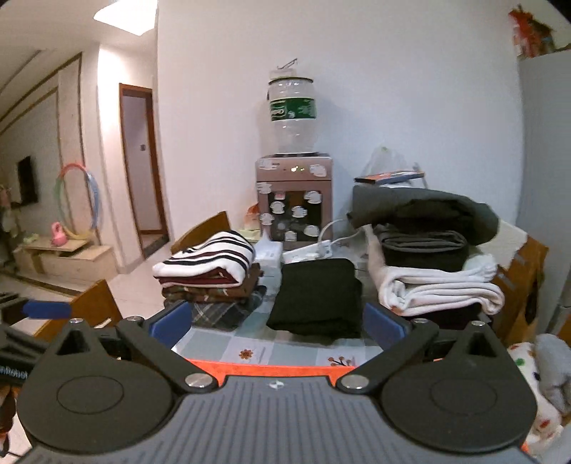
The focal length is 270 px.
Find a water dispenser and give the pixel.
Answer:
(294,200)

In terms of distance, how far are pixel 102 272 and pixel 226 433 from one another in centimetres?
295.3

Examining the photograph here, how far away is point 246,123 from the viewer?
107.7cm

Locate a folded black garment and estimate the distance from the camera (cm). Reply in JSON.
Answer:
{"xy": [318, 294], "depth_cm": 56.6}

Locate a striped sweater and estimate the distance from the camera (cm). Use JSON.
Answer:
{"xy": [209, 255], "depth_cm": 60.7}

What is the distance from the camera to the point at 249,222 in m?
1.079

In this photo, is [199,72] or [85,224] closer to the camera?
[199,72]

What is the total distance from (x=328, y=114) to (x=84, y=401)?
114.2 centimetres

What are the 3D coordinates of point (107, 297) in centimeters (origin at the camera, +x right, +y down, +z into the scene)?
(-46.0, 14.9, 60.2)

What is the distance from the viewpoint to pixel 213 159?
1.163 meters

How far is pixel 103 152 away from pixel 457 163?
286.9 cm

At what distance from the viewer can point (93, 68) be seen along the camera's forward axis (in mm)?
1803

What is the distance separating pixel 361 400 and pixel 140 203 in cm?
397.0

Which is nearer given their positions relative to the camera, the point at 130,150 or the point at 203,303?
the point at 203,303

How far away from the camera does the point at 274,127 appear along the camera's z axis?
934 millimetres

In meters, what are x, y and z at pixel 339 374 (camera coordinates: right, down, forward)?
(0.117, 0.254, 0.459)

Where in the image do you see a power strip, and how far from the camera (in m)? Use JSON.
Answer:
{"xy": [307, 250], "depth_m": 0.889}

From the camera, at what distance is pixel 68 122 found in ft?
6.690

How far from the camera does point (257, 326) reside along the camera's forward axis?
2.025 feet

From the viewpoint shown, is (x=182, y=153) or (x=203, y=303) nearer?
(x=203, y=303)

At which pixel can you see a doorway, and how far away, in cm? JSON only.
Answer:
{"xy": [143, 171], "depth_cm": 336.0}

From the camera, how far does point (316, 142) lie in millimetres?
970
